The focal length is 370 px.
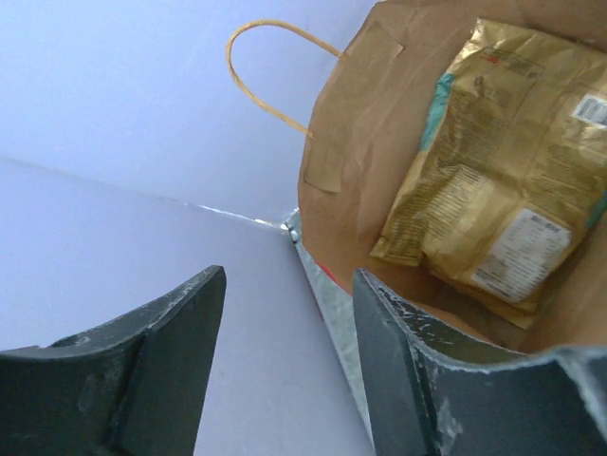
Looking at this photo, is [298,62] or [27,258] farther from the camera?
[298,62]

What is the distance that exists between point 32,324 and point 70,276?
6.4cm

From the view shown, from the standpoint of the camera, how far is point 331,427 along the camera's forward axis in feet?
1.659

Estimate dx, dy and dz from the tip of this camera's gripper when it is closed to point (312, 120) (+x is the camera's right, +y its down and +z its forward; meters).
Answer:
(0.008, -0.116, 0.179)

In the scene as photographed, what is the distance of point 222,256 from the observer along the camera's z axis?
57.0 cm

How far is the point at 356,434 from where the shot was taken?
527 millimetres

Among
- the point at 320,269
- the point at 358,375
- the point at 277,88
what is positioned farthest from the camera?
the point at 320,269

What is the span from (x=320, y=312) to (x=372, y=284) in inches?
21.01

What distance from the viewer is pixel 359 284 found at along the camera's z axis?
133mm

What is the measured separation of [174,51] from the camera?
1.331 feet

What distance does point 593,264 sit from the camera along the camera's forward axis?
367 millimetres

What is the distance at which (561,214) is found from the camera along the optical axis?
365 mm

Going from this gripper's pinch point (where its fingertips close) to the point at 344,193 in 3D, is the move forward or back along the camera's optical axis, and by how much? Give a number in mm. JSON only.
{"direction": "forward", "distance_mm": 194}

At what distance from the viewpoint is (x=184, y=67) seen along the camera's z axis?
0.424 metres

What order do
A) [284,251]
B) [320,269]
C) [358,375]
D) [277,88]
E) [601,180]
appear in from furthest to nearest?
[284,251]
[320,269]
[358,375]
[277,88]
[601,180]

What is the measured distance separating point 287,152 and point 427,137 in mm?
265

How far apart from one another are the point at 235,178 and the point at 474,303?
0.385 metres

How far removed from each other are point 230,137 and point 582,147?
16.43 inches

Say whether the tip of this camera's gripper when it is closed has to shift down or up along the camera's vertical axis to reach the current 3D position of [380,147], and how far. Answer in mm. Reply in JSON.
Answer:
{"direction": "up", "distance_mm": 98}

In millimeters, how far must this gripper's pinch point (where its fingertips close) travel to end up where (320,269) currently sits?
485

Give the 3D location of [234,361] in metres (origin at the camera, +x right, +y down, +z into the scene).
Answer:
(-0.085, 0.165, 0.468)

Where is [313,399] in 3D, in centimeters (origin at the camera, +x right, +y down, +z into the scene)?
(1.5, 23.5, 51.5)

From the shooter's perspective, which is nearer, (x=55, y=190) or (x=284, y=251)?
(x=55, y=190)

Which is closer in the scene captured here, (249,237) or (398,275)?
(398,275)

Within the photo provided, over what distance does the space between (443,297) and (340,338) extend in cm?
19.2

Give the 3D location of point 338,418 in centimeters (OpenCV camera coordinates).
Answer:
(5.1, 26.6, 52.3)

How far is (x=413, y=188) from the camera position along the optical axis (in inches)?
14.62
